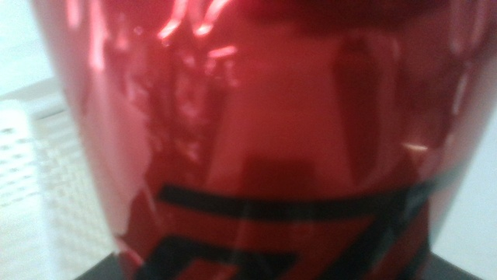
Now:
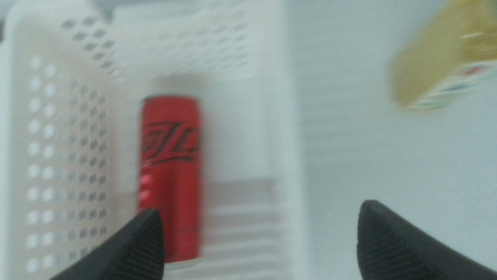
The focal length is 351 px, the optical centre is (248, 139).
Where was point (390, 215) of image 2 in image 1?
on the gripper
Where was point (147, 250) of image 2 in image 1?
on the gripper
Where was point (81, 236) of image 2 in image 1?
out of view
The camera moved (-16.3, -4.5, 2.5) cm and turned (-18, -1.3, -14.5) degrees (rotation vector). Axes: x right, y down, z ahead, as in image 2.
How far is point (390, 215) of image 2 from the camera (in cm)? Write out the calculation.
In image 1: it moves with the camera, so can't triangulate
Depth ≈ 10.3 cm
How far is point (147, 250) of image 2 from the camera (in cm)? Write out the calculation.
In image 1: it moves with the camera, so can't triangulate
Depth ≈ 10.2 cm
